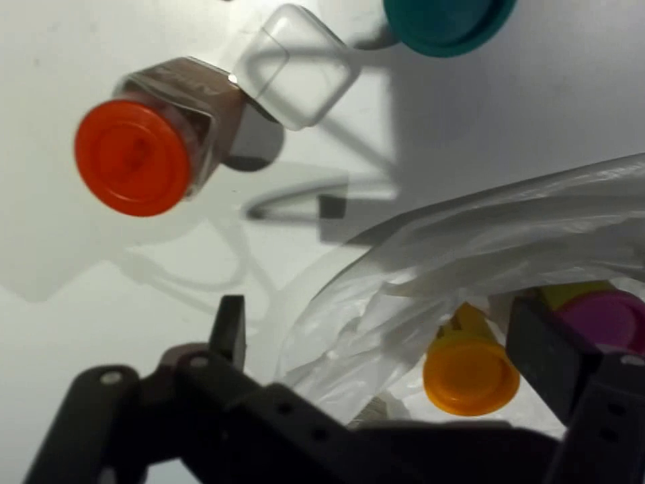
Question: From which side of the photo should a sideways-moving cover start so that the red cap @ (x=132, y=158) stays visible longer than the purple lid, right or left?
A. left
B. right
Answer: B. right

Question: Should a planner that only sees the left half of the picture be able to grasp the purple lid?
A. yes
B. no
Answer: B. no

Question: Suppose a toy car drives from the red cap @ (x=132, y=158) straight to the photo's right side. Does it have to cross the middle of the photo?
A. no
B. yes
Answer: B. yes

